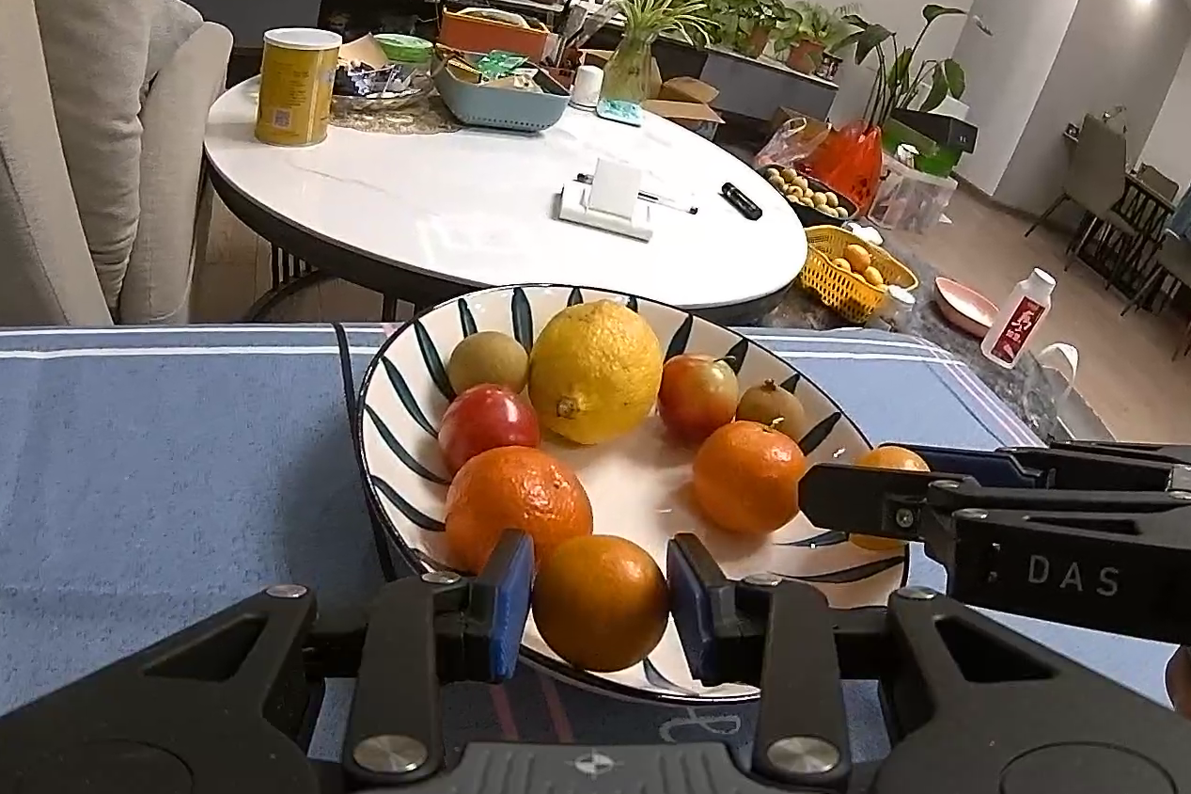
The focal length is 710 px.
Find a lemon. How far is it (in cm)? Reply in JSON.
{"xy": [596, 359], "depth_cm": 22.7}
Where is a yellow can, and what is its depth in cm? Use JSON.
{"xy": [299, 62], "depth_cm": 62.7}
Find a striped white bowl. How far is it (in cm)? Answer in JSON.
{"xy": [633, 478], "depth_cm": 24.4}
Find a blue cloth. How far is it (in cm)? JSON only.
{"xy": [54, 500], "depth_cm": 16.4}
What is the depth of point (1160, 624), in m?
0.10
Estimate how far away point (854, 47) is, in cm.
271.6
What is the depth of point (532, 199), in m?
0.72
